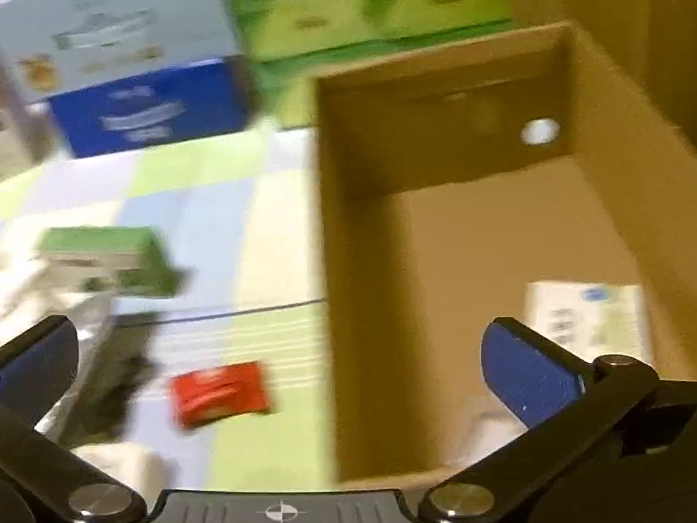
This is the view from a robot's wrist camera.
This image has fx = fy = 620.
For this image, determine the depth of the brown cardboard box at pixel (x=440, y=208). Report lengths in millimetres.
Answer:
504 millimetres.
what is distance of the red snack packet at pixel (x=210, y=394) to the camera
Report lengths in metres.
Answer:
0.394 metres.
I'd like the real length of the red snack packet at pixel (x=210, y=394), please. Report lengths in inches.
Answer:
2.5 inches.
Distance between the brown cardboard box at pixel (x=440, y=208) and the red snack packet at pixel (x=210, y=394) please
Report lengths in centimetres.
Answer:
24.2 centimetres.
